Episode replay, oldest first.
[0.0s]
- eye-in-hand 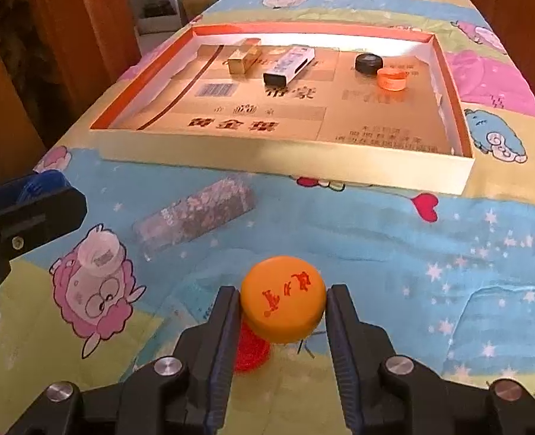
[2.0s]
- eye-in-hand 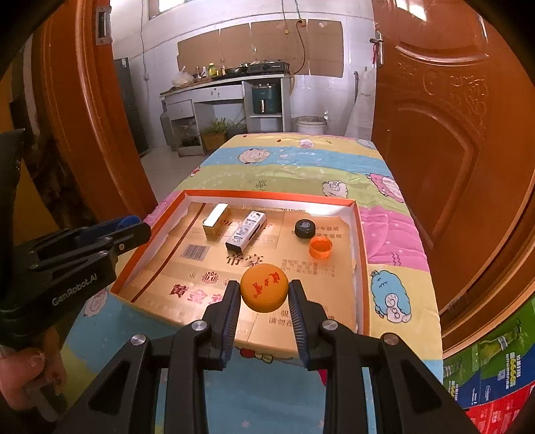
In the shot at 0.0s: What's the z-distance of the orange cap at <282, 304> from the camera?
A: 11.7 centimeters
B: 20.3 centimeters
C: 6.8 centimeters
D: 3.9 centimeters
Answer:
A: 11.7 centimeters
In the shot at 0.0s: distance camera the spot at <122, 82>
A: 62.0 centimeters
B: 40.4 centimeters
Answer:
B: 40.4 centimeters
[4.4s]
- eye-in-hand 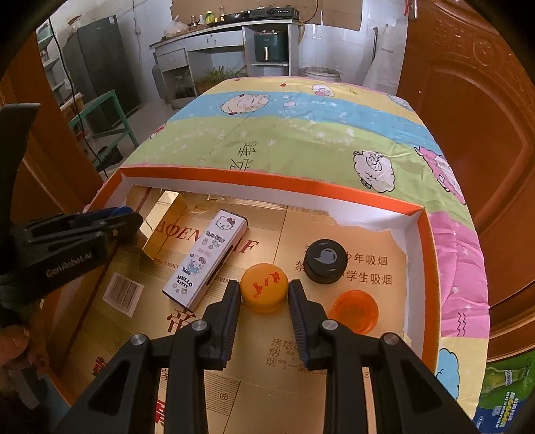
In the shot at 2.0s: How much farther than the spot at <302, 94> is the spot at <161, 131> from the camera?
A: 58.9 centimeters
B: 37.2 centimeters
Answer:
A: 58.9 centimeters
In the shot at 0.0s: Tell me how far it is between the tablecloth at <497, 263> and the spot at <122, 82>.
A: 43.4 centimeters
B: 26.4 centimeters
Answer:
A: 43.4 centimeters
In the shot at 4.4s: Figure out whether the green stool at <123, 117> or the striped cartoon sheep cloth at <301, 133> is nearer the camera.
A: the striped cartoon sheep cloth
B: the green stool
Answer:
A: the striped cartoon sheep cloth
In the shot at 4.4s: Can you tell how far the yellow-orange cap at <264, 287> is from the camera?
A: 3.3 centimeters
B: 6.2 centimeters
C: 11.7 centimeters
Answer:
C: 11.7 centimeters
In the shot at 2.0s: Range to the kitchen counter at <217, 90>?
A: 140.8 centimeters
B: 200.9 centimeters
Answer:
A: 140.8 centimeters
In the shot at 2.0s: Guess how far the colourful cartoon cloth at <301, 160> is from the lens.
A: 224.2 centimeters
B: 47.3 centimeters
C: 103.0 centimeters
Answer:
B: 47.3 centimeters
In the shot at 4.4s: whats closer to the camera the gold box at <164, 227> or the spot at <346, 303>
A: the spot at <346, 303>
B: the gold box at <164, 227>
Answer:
A: the spot at <346, 303>
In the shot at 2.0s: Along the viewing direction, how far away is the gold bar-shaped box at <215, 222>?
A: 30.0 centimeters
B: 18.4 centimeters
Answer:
A: 30.0 centimeters
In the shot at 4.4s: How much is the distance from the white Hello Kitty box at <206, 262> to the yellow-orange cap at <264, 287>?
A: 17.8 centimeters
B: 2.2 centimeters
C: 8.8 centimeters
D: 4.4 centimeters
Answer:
D: 4.4 centimeters
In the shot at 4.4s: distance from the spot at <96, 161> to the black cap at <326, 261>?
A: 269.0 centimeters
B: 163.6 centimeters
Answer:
B: 163.6 centimeters
